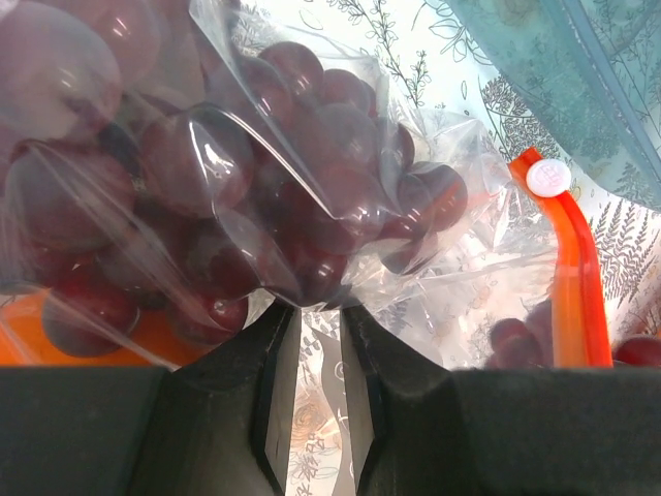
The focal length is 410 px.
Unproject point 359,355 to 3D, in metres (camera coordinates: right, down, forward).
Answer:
(0.008, 0.022, 0.087)

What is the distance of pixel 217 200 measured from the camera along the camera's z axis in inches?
3.77

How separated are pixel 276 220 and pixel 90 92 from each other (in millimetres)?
50

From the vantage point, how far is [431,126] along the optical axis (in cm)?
19.4

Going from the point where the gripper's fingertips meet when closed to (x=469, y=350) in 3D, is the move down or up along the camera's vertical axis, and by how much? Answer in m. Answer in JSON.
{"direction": "down", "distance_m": 0.049}

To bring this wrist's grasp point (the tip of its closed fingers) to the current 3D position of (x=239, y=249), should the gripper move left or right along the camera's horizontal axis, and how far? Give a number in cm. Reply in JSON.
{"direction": "left", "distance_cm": 1.9}

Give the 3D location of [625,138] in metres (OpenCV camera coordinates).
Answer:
(0.212, -0.079, 0.280)

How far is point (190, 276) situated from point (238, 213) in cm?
2.2

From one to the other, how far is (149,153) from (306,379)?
150mm

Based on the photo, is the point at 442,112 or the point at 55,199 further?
the point at 442,112

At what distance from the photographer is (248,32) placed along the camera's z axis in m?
0.142

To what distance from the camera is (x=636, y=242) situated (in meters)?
0.343

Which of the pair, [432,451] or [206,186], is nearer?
[432,451]

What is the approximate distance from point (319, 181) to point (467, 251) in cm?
16.2

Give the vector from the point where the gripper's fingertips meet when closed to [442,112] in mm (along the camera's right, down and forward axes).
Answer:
(59, -85, 45)

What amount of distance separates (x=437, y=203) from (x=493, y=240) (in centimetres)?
14.2

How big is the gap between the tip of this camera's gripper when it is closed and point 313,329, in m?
0.055

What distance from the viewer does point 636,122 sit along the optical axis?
28.1cm

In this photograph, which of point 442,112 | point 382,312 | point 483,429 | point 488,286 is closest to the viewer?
point 483,429

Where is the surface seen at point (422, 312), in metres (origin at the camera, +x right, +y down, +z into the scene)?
(0.059, 0.036, 0.237)

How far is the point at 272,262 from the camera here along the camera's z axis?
0.353 ft

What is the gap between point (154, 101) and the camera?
0.302 ft

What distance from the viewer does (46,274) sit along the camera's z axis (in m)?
0.098

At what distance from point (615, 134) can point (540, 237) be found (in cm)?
9.0

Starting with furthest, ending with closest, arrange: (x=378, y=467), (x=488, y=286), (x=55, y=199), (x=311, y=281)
(x=488, y=286)
(x=311, y=281)
(x=55, y=199)
(x=378, y=467)

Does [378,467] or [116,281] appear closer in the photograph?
[378,467]

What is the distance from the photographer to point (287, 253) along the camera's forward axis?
0.110m
